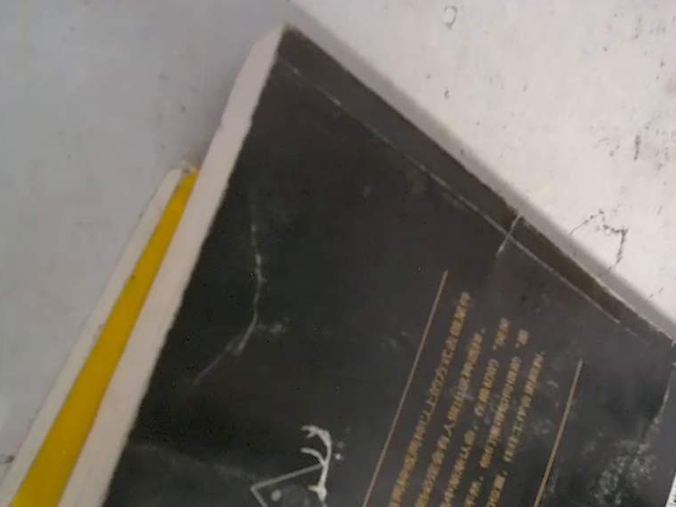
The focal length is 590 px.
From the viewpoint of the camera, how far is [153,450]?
9.3 cm

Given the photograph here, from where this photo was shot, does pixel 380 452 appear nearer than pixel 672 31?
Yes

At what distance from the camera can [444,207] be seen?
0.418ft

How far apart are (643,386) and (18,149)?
168mm

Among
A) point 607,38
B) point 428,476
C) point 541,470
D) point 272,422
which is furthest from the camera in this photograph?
point 607,38

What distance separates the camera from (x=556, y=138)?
0.171 m

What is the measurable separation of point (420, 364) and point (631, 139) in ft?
0.352

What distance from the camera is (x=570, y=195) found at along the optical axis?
178 mm

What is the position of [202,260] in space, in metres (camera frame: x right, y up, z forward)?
(-0.022, -0.001, 0.097)

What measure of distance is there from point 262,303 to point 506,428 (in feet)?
0.238

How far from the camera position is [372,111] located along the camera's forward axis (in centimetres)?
11.6

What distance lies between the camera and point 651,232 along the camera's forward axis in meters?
0.199

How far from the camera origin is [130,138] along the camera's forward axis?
115 millimetres

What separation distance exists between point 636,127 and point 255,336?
0.141 metres

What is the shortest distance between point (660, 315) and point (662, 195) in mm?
39

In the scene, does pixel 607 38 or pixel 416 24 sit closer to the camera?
pixel 416 24

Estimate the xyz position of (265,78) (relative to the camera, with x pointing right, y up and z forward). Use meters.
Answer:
(-0.013, 0.027, 0.104)

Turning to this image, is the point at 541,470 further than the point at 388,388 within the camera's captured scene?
Yes

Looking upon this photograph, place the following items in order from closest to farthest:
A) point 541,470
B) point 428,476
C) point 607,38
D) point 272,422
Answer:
point 272,422
point 428,476
point 541,470
point 607,38

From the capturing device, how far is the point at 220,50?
0.122 meters

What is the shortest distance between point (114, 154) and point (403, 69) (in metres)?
0.068

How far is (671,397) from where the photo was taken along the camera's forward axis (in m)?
0.181

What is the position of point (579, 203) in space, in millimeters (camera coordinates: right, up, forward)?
(70, 13, 181)
